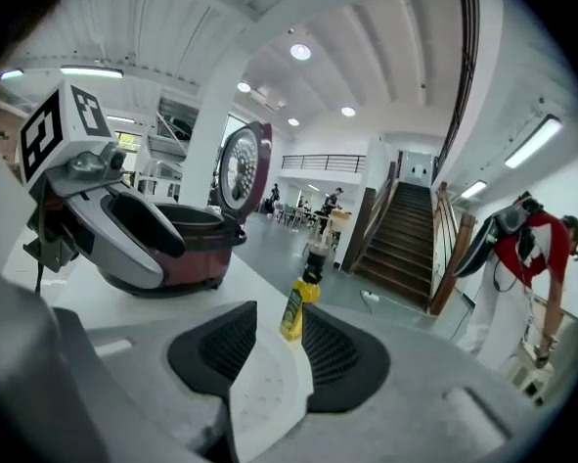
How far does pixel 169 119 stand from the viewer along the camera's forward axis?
0.963 meters

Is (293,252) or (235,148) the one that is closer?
(235,148)

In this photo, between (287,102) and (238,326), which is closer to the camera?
(238,326)

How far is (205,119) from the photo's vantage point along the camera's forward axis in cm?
105.1

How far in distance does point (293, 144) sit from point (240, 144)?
25.013 feet

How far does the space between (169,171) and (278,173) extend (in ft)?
20.565

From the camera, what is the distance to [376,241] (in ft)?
8.351

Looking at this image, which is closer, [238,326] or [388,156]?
[238,326]

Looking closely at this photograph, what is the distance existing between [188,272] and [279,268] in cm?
174.0

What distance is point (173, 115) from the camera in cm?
106.1

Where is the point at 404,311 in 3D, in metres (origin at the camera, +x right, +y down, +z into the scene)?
(1.319, 0.906, 1.342)

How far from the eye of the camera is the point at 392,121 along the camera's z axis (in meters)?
4.139

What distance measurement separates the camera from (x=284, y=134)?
6748 millimetres

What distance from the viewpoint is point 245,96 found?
4342mm

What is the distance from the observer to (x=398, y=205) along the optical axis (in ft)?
11.029

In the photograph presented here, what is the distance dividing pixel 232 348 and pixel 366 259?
258.5 cm

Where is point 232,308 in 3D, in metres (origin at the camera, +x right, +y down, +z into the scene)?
(-0.038, 0.053, 0.090)
